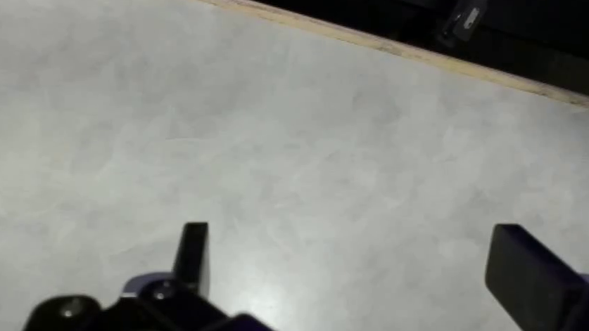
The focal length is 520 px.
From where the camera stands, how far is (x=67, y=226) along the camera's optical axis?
417mm

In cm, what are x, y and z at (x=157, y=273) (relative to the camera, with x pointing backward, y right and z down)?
(-44.1, -11.9, 9.4)

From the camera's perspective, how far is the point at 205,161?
0.435 m

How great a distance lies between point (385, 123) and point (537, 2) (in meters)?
0.178

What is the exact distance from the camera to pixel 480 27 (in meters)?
0.488

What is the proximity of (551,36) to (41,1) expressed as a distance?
1.460 feet

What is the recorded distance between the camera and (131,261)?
0.434 metres

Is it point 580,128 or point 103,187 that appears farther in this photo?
point 580,128

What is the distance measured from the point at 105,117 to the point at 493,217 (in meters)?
0.364

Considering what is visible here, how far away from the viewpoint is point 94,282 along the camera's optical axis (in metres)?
0.430

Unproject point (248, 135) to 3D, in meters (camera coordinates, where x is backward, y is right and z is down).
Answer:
(-0.440, -0.039, -0.025)

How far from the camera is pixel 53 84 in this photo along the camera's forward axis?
39.9cm

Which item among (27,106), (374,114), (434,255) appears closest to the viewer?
(27,106)

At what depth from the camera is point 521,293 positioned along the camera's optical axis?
145 millimetres

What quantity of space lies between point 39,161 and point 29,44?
0.092 metres

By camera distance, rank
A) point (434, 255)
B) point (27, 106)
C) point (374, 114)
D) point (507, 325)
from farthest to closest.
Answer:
point (507, 325)
point (434, 255)
point (374, 114)
point (27, 106)

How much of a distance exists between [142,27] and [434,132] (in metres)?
0.268

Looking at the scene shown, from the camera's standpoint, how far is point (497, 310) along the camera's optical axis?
521 mm

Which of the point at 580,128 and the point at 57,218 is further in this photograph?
the point at 580,128

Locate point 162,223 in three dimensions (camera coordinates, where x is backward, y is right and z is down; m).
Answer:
(-0.434, -0.114, 0.050)

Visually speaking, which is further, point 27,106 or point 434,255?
point 434,255

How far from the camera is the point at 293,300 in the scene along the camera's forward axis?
47.2 centimetres
